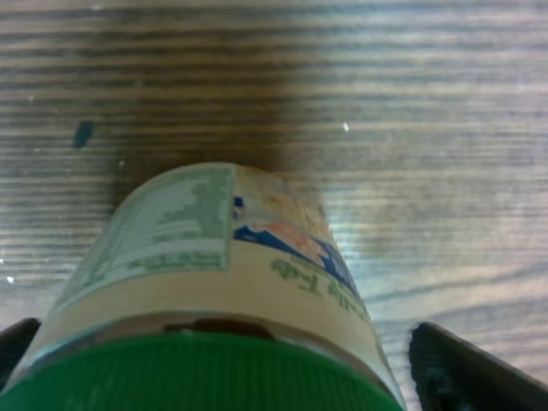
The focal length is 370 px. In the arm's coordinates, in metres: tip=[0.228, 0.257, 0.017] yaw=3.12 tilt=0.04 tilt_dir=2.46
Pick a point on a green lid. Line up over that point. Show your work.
Green lid: at (199, 371)
Where the gripper would land: (235, 278)
Offset right in the image: about -0.006 m
Offset up in the image: about 0.036 m (measured in the arm's xy plane; from this camera angle, the point appears below the landing spot)
Image right, in the arm's axes = (cos(yaw), sin(yaw)) = (cos(3.12), sin(3.12)) = (-1.000, 0.022)
Image up, in the arm's axes = (-sin(yaw), cos(yaw)) = (-0.022, -1.000)
Move = offset right * image right + offset up * image up = -0.006 * (-1.000, 0.022) + 0.036 * (-0.022, -1.000) = (0.005, -0.036) m
Target = tip + move = (0.228, 0.257) + (0.005, -0.036) = (0.233, 0.221) m
Distance to move = sqrt(0.005^2 + (-0.036)^2) = 0.036 m
Lined up already (within 0.02 m)? 0.036 >= 0.02, so no
